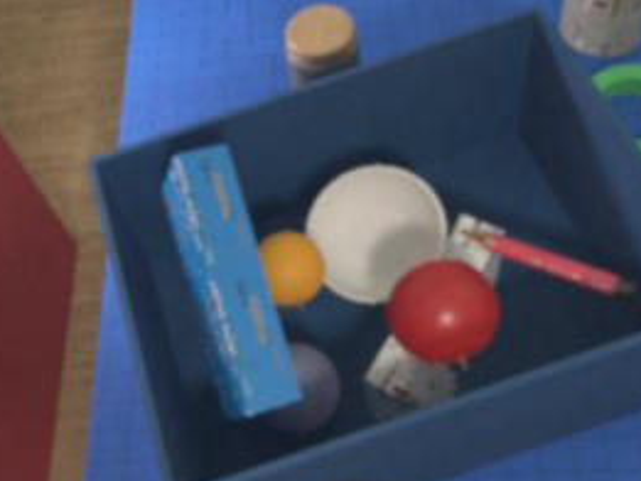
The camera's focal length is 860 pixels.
> What depth would a depth sensor at the camera report for pixel x=308, y=74? Roughly is fine.
34 inches.
> Figure out whether the marker at x=556, y=263 or pixel x=526, y=386 is nearer the camera.
Pixel x=526, y=386.
> Can you tell me which is farther away, pixel x=47, y=40 or pixel x=394, y=406?
Pixel x=47, y=40.
> how far is pixel x=394, y=406 from the marker at x=556, y=263 in real life
Roughly is fine.
7 inches.
